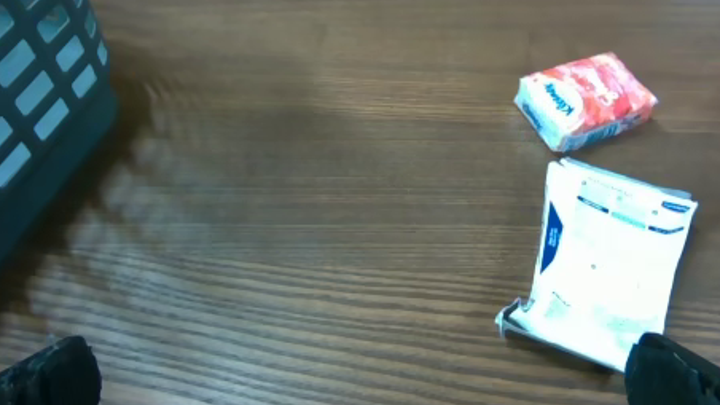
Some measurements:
fingertip distance (the red packet at [586, 102]) - 0.28 m
the white pouch at [602, 260] along-axis offset from the jaw tips - 0.16 m
the white pouch at [602, 260] sideways correction - Right by 0.13 m
